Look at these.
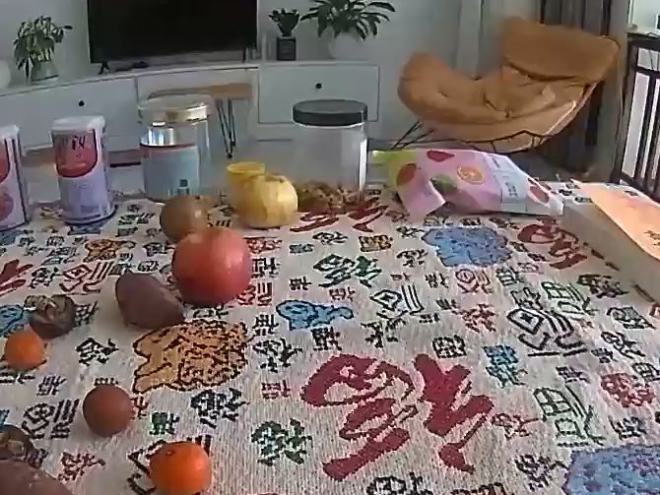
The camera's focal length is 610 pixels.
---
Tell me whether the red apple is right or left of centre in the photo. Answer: left
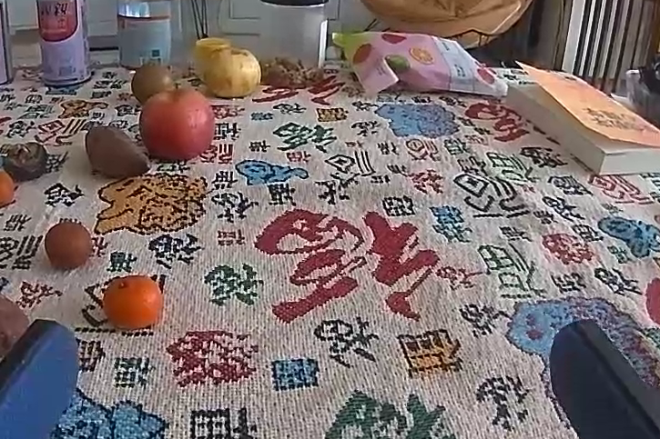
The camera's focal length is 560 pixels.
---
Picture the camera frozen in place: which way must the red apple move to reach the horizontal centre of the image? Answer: right
